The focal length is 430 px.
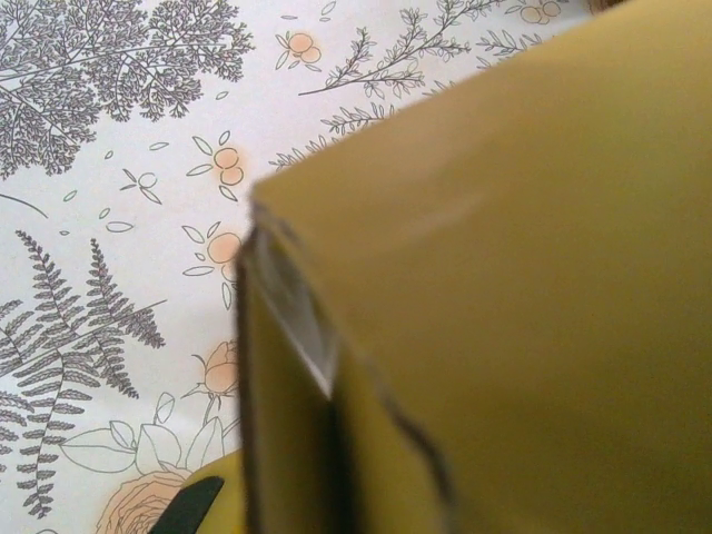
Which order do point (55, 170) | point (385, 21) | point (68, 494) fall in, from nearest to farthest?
point (68, 494), point (55, 170), point (385, 21)

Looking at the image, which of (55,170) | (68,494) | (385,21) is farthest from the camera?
(385,21)

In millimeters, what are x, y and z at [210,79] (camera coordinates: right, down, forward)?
(-62, -79, 180)

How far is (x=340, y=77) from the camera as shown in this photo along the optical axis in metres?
0.183

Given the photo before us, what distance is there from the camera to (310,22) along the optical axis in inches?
7.43

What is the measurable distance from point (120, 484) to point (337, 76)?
174 millimetres

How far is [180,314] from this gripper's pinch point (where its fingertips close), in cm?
9.5

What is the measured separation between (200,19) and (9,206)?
109 millimetres

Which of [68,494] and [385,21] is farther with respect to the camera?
[385,21]

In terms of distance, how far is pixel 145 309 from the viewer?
0.158m

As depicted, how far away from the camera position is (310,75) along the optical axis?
183mm

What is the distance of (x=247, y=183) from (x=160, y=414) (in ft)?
0.297

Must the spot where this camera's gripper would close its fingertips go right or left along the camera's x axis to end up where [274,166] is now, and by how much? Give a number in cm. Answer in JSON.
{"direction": "left", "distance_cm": 3.6}

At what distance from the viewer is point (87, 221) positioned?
0.538 feet

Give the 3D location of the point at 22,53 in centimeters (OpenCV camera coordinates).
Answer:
(-14.1, -8.9, 17.9)

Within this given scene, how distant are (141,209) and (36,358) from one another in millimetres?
64

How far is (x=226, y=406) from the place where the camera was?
5.96 inches

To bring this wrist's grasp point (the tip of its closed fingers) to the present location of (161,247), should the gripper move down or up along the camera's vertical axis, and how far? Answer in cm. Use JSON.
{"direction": "up", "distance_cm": 4.2}

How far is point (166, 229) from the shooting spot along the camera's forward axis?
0.541 feet

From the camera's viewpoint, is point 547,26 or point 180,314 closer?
point 180,314

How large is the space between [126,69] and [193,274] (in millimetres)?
94

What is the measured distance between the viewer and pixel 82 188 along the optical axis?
167 millimetres

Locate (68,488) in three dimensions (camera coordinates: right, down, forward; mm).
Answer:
(-97, 74, 143)

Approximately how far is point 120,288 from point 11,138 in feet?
0.257

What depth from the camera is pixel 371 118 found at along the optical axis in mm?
179

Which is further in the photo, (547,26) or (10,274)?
(547,26)

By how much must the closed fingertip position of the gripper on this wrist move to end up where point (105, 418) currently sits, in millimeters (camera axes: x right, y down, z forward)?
(-90, 18, 55)
